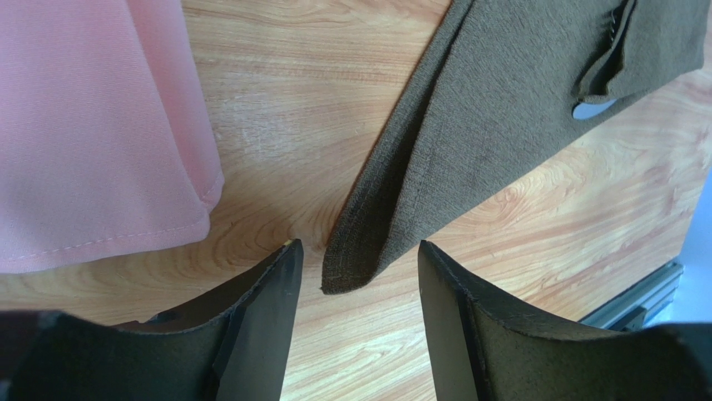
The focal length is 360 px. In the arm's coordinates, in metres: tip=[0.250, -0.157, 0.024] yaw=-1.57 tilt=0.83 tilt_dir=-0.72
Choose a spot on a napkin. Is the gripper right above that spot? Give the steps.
Napkin: pixel (501, 100)
Spot straight below the gripper: (340, 238)
Error right in the picture ≈ 0.107 m
Error up in the picture ≈ 0.059 m
Picture right, in the arm's axes = (cos(yaw), sin(yaw)) = (cos(-1.57), sin(-1.57)) = (0.001, -1.000)
Picture up, in the arm's axes = (-sin(yaw), cos(yaw)) = (1.000, 0.001)
Move = error right × picture right + error up × picture up = 0.107 × (0.001, -1.000) + 0.059 × (1.000, 0.001) = (0.059, -0.107) m
New position = tip + move = (0.250, -0.157) + (0.059, -0.107) = (0.309, -0.264) m
Length of the move = √(0.059² + (-0.107)²) = 0.122 m
Lined up (within 0.02 m)? 0.122 ≥ 0.02, so no
